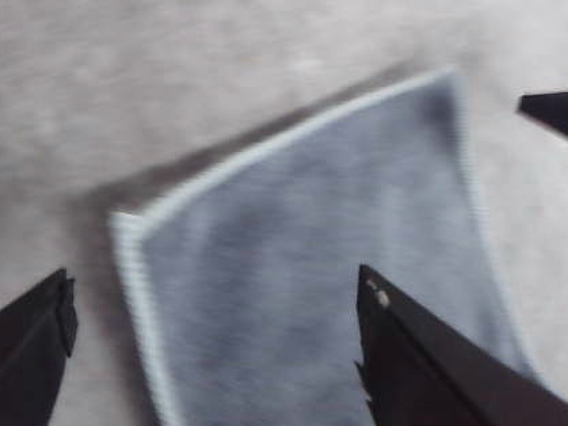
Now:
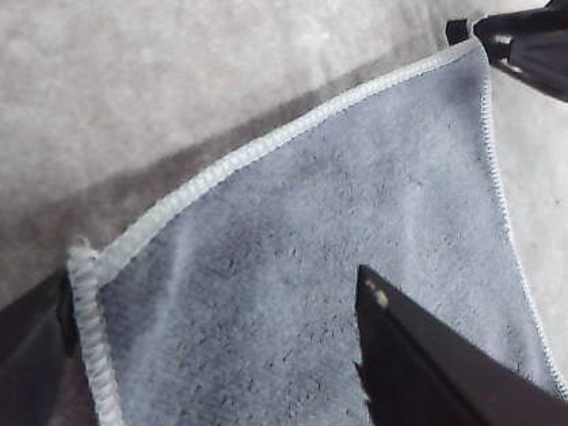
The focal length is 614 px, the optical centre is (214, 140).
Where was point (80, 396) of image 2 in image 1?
[123, 321]
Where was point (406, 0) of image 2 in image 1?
[388, 33]
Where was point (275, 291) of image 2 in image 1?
[276, 262]
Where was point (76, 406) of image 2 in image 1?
[121, 328]
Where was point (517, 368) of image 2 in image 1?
[490, 348]
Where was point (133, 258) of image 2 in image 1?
[162, 226]
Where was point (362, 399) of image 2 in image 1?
[348, 355]
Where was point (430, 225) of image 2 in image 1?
[408, 220]
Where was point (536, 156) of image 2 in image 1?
[512, 168]
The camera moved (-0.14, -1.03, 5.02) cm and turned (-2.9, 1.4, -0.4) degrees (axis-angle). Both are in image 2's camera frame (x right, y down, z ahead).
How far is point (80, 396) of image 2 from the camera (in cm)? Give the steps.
In image 1: (123, 321)
Lens distortion: small
With the camera's turn undone = (123, 321) rotated by (2.9, -1.4, 0.4) degrees = (108, 288)
Parallax in y = 288 − 396 = -108 px
Pixels from centre = 288 − 140 = 148 px
Depth = (focal length × move down − pixels from centre × move ahead) / parallax = (614 × (-1.03) − 148 × 5.02) / (-108) = (-632.42 − 742.96) / (-108) = -1375.38 / (-108) = 12.7 cm
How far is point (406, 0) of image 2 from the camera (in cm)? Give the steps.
In image 1: (388, 33)
Lens distortion: small
With the camera's turn undone = (388, 33) rotated by (2.9, -1.4, 0.4) degrees = (374, 3)
Parallax in x = 374 − 406 = -32 px
Pixels from centre = 374 − 214 = 160 px
Depth = (focal length × move right − pixels from centre × move ahead) / parallax = (614 × (-0.14) − 160 × 5.02) / (-32) = (-85.96 − 803.2) / (-32) = -889.16 / (-32) = 27.8 cm
